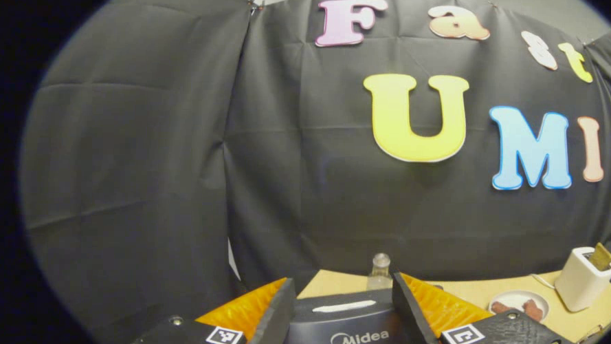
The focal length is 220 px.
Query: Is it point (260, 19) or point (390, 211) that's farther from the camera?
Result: point (260, 19)
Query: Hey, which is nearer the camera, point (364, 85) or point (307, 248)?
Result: point (364, 85)
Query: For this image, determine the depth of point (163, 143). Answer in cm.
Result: approximately 62.8 centimeters
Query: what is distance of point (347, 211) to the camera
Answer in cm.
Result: approximately 71.0 centimeters
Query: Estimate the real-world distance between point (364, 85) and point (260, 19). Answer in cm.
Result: approximately 71.9 centimeters
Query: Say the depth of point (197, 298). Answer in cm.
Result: approximately 65.8 centimeters
